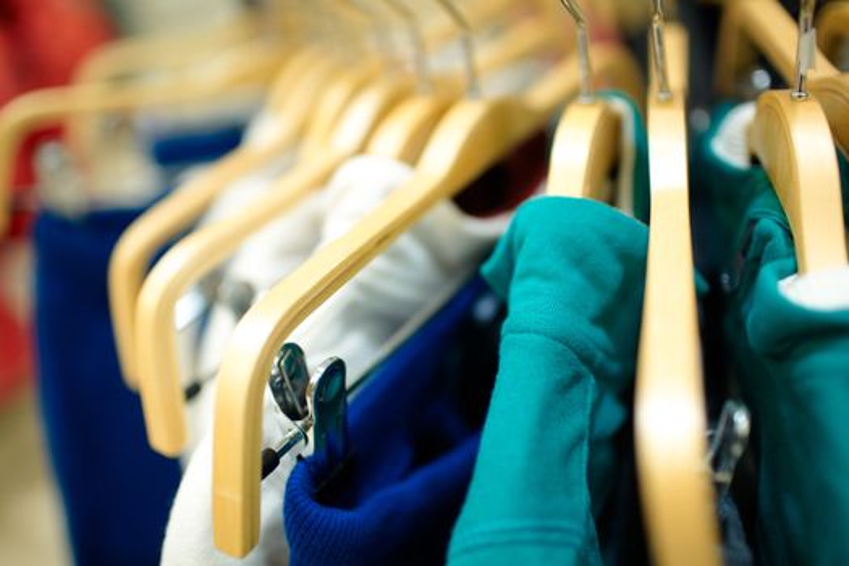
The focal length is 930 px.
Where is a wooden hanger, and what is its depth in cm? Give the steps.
Pixel: (338, 264)
Edges: (217, 545), (600, 50)
Apparent size = sqrt((600 - 217)^2 + (545 - 50)^2) = 626 px
True size ≈ 30.2 cm
Depth = focal length * true size / apparent size = 930 * 30.2 / 626 = 44.9 cm
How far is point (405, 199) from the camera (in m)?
0.504
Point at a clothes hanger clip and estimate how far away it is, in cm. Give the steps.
Pixel: (309, 408)
Edges: (296, 345), (314, 458)
Apparent size = sqrt((314 - 296)^2 + (458 - 345)^2) = 114 px
True size ≈ 5.5 cm
Depth = focal length * true size / apparent size = 930 * 5.5 / 114 = 44.9 cm
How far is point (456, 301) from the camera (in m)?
0.546
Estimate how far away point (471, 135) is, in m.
0.542
